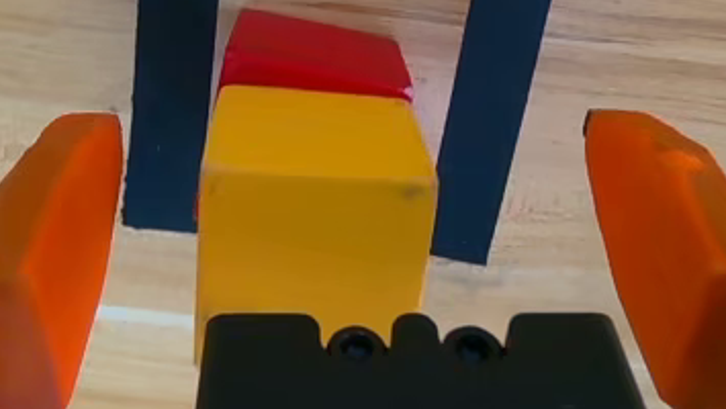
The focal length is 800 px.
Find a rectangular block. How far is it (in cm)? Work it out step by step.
Position in the image: (315, 178)
Edges: (199, 216), (432, 221)
Size in pixels = √((432 - 199)² + (221 - 216)²) = 233 px
Actual size ≈ 3.8 cm
Distance from the camera = focal length · actual size / size in pixels = 800 · 3.8 / 233 = 13.0 cm
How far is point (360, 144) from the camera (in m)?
0.141
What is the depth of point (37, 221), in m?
0.108
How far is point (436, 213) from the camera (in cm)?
22.1
